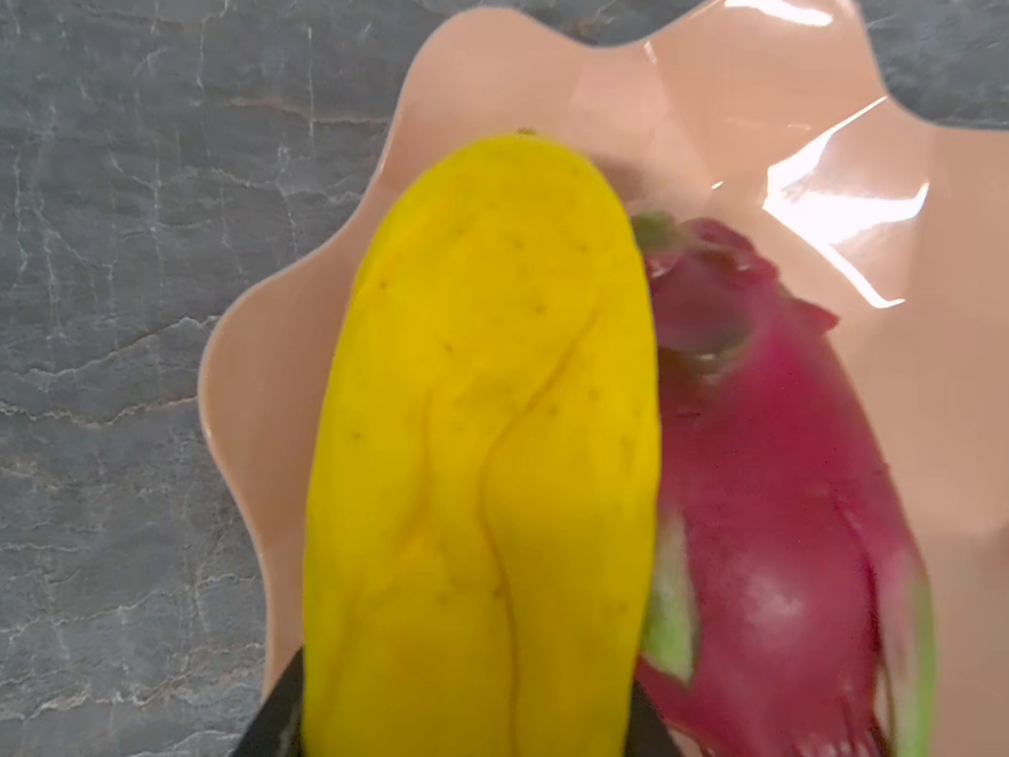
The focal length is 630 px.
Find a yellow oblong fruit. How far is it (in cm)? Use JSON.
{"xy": [481, 508], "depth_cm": 6.8}
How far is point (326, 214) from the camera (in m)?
0.220
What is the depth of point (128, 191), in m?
0.217
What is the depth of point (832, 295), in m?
0.203
